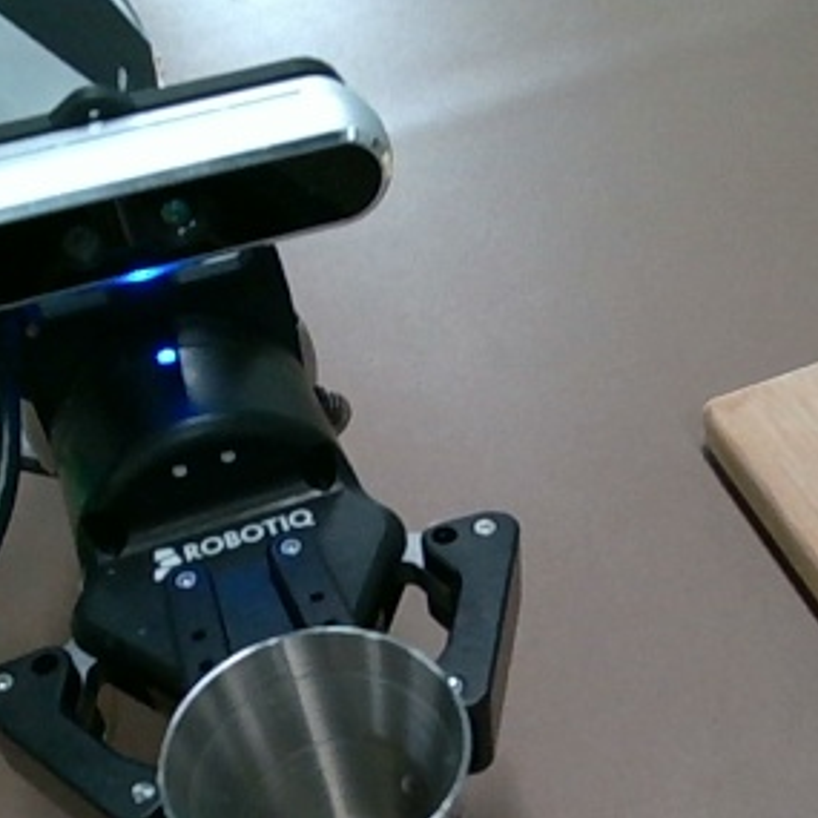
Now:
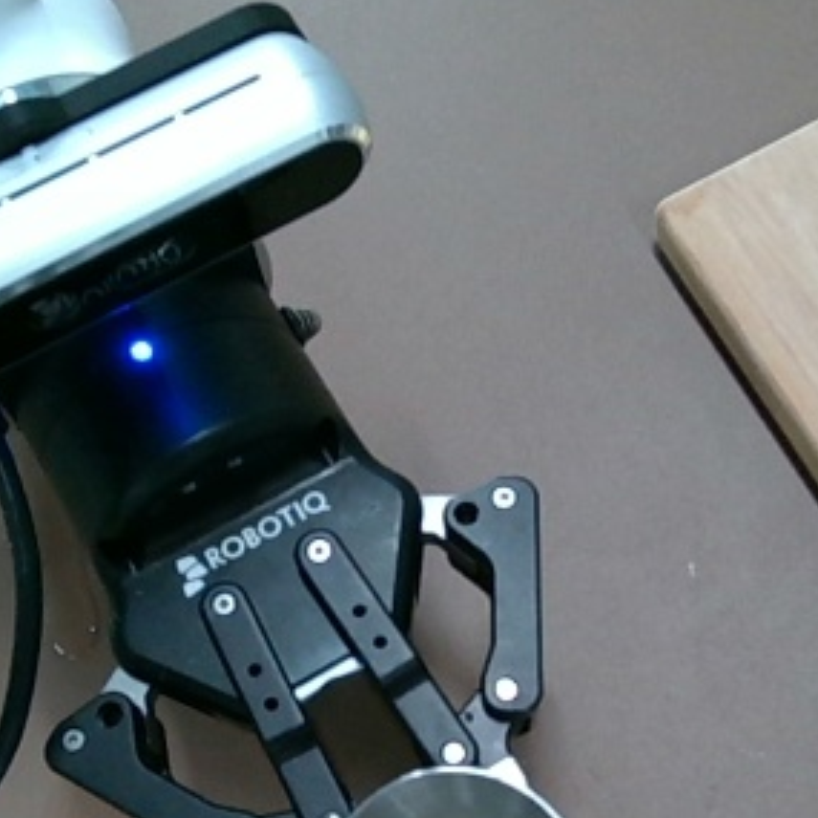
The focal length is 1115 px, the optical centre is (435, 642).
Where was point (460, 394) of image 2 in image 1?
hidden
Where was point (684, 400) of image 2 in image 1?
[720, 571]
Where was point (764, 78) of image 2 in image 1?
[814, 329]
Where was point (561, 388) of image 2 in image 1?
[600, 555]
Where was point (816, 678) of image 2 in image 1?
out of view
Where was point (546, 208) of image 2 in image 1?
[605, 414]
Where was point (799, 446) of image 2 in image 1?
out of view
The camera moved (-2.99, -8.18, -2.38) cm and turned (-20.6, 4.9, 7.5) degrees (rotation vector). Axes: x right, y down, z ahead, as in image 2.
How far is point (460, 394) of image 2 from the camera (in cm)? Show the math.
In image 1: hidden, so can't triangulate
Estimated depth ≈ 37.5 cm
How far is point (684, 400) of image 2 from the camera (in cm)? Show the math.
In image 1: (720, 571)
Lens distortion: small
With the camera's turn undone = (720, 571) rotated by (20.6, -4.9, -7.5) degrees = (602, 111)
Parallax in y = 111 - 400 = -289 px
Pixels from centre = 111 - 642 = -531 px
Depth = (focal length · move down - pixels from centre · move ahead) / parallax = (1115 · (-8.18) - (-531) · (-2.38)) / (-289) = (-9120.7 - 1263.78) / (-289) = -10384.48 / (-289) = 35.9 cm
